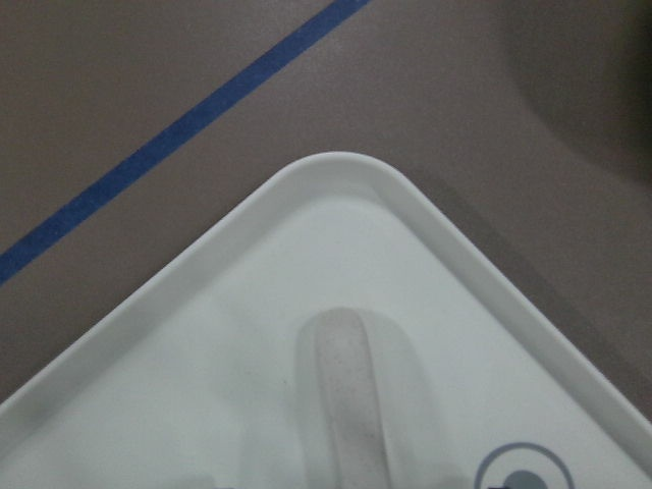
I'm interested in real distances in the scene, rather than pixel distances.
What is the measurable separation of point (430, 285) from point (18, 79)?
18.3 centimetres

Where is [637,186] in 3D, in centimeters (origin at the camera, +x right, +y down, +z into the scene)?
(11.5, -2.2, 17.4)

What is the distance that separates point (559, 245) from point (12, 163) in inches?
8.26

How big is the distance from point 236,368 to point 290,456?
0.113 ft

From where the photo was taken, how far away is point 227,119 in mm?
185

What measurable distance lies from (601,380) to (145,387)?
152 mm

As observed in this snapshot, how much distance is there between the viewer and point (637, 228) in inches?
6.73

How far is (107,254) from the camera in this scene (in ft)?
0.58

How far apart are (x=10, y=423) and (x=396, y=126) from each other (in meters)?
0.17

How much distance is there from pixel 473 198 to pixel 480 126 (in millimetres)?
29

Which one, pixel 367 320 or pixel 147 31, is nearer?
pixel 367 320

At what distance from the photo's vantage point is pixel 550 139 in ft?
0.59

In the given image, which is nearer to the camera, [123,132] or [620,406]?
[620,406]

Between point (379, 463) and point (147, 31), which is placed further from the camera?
point (147, 31)

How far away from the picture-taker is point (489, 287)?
16.5 cm

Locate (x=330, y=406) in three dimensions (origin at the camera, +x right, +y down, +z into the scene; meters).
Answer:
(0.001, 0.054, 0.160)

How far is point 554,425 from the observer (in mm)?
157

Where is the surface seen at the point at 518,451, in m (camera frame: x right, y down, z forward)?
(0.063, 0.067, 0.156)

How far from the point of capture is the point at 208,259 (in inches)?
6.73

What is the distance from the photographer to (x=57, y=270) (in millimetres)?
175

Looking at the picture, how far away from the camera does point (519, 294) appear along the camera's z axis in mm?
161
